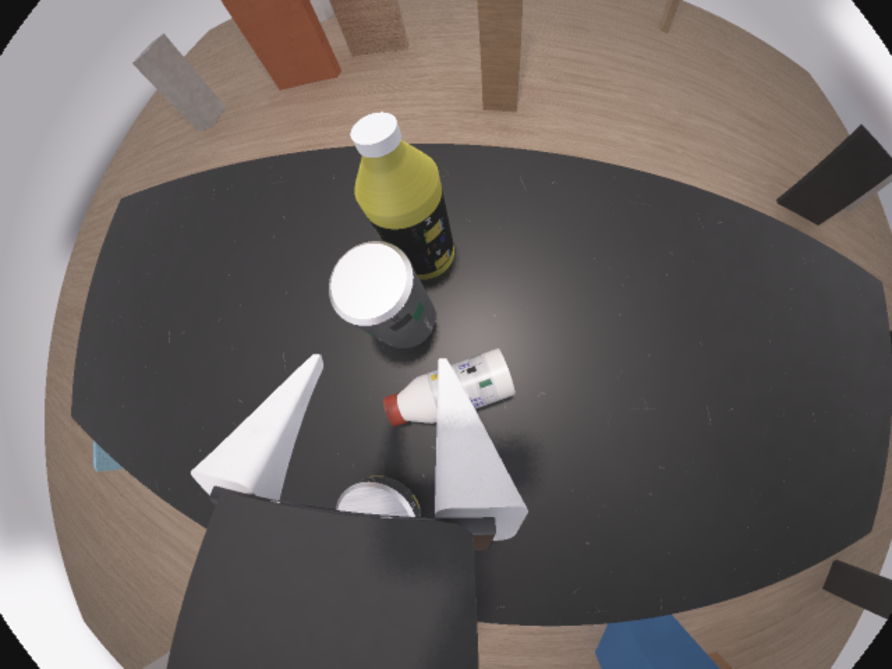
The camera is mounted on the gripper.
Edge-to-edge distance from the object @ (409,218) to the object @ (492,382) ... 99 millimetres
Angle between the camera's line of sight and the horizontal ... 78°
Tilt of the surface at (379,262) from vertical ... 90°
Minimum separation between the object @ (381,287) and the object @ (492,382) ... 33 millimetres
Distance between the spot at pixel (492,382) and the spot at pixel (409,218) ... 153 millimetres
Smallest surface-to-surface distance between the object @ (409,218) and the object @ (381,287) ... 13 millimetres
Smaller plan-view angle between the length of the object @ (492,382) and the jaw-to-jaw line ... 20°
